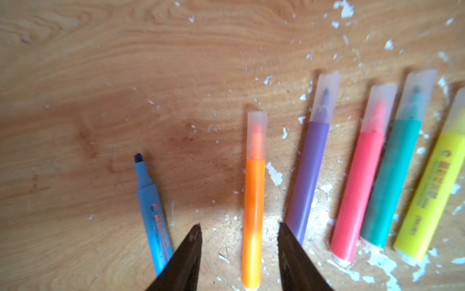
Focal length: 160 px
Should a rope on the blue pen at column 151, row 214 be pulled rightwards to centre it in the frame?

Yes

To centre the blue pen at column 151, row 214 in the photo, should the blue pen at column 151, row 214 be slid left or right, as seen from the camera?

Right

